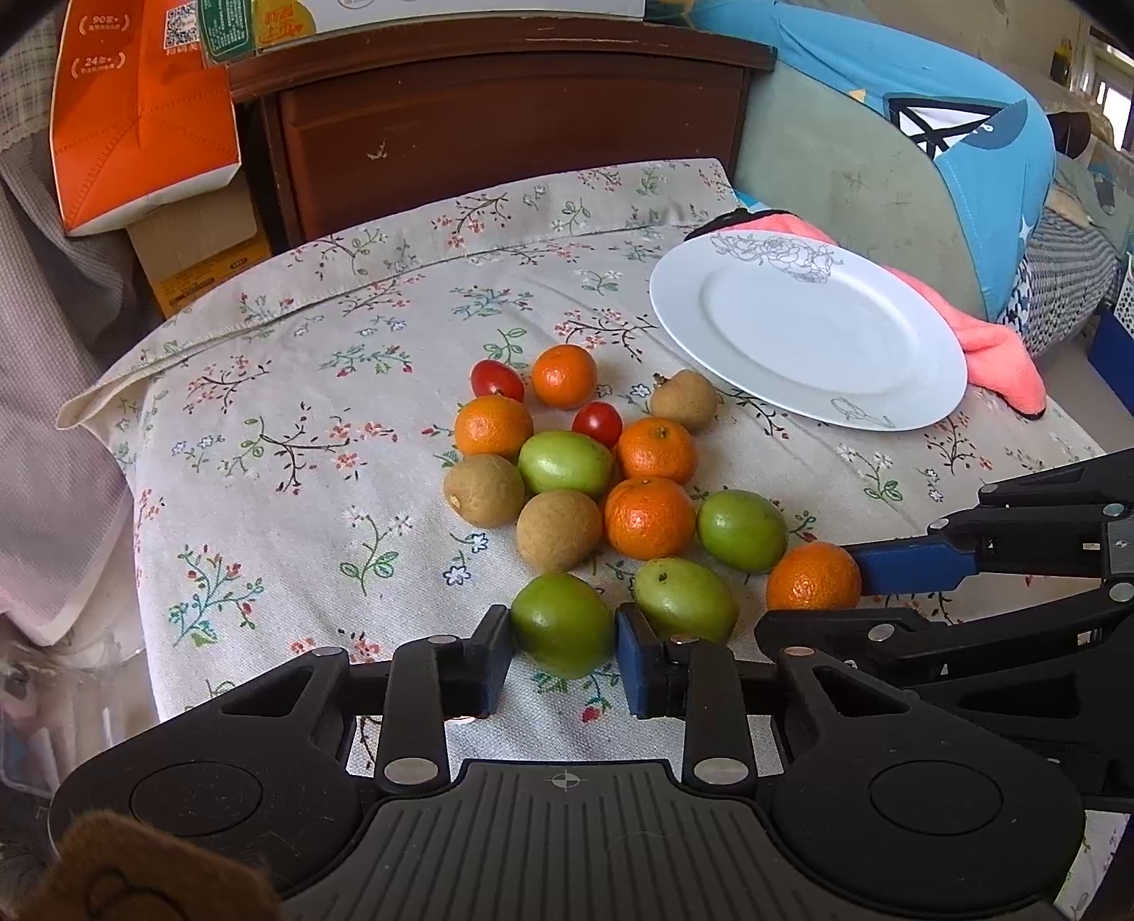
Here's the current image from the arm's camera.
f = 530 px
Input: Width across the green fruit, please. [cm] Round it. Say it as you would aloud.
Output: Three centimetres
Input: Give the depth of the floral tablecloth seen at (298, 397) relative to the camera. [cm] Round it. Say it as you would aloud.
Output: Twenty-four centimetres
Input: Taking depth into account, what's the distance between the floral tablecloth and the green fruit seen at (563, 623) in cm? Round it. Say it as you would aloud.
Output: Nineteen centimetres
